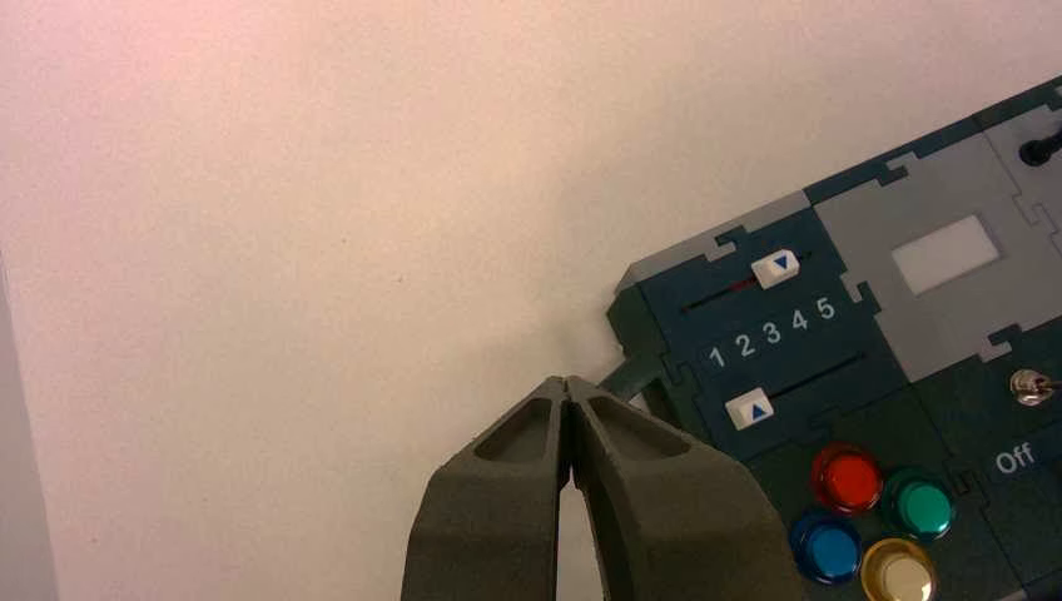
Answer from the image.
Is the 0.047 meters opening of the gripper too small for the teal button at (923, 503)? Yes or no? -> no
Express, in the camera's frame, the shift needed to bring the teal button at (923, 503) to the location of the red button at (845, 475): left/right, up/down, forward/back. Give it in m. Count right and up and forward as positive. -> -0.033, 0.012, 0.005
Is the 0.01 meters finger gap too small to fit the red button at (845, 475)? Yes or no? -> yes
